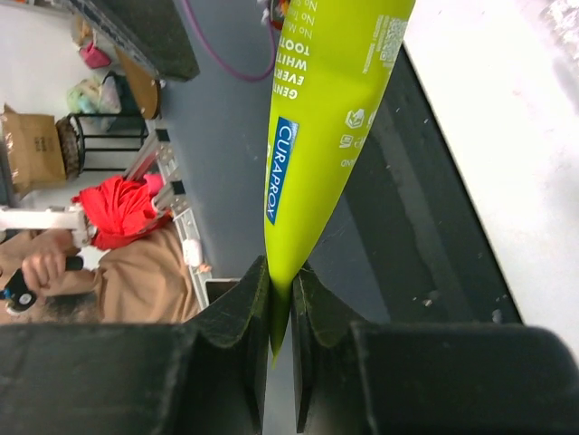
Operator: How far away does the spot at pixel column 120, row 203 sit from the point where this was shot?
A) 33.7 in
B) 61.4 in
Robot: A
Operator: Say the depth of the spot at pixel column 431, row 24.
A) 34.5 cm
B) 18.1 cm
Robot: A
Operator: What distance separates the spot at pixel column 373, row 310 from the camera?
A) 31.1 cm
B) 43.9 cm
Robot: B
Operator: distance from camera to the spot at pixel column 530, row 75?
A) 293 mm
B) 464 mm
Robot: A
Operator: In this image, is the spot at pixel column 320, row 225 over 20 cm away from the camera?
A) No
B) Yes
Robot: A
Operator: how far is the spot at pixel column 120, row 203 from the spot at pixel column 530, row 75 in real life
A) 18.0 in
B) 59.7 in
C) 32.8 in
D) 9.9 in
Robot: C
